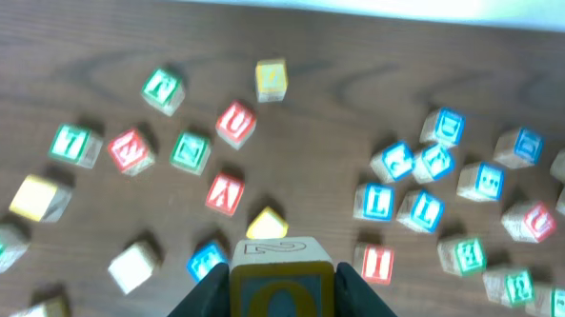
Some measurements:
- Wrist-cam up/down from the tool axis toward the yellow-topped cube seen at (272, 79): up
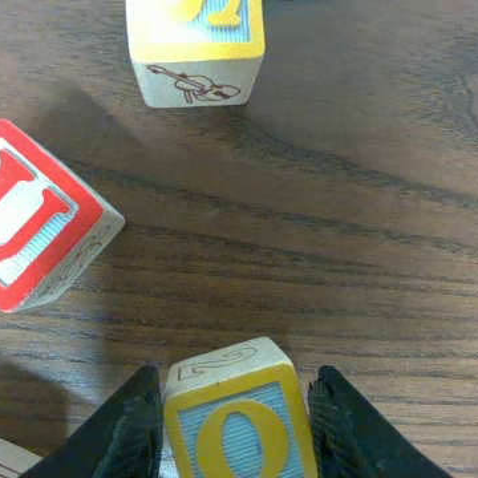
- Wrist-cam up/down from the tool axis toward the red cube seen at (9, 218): up
